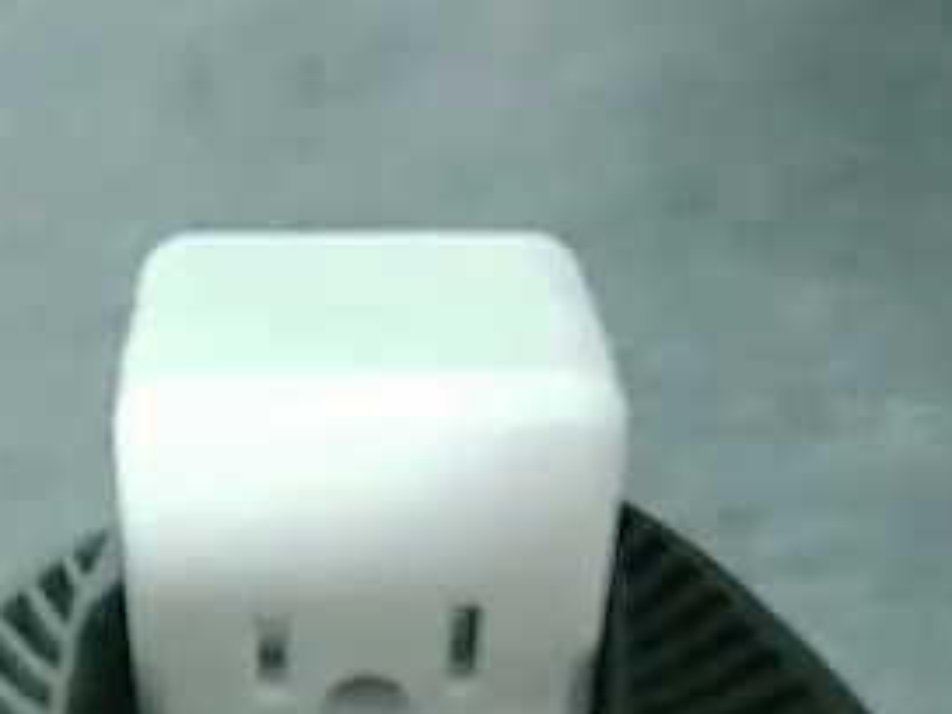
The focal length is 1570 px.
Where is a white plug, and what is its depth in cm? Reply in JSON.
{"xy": [369, 425], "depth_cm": 9.9}
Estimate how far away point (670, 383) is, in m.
0.287
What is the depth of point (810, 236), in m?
0.286
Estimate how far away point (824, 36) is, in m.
0.291
